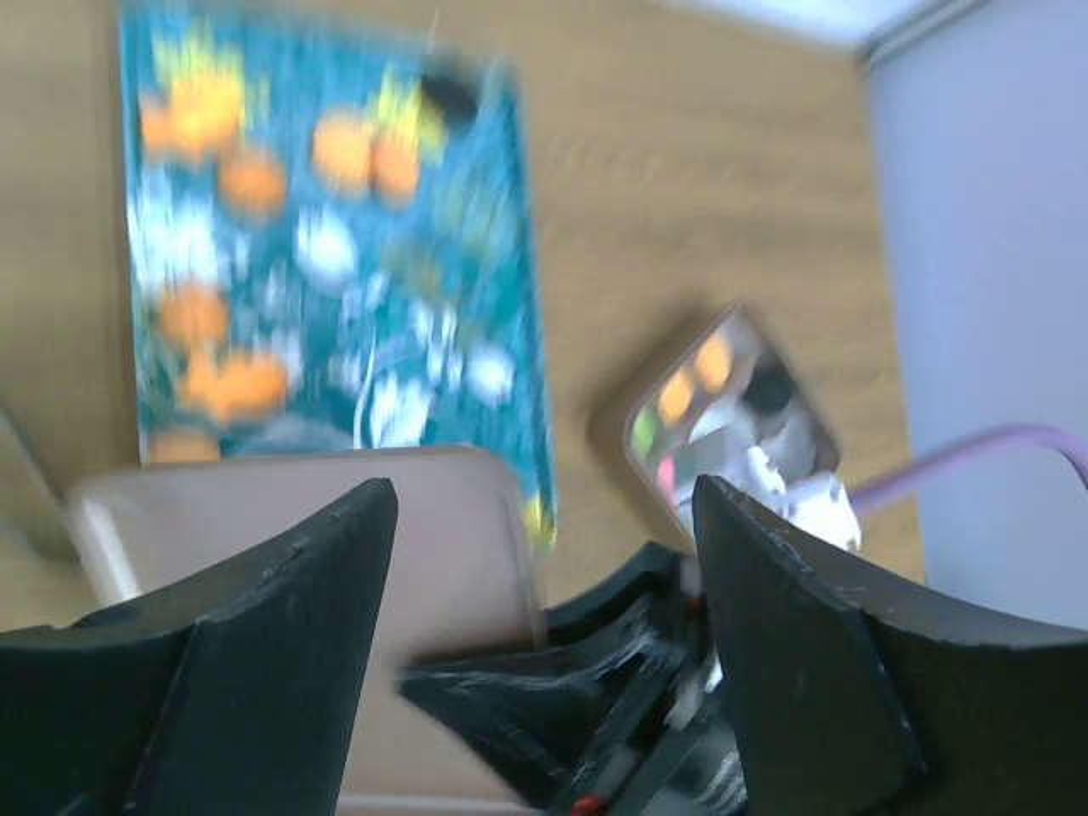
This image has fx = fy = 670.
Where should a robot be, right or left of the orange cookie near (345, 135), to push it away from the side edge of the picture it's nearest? Left
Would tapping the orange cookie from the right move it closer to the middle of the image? No
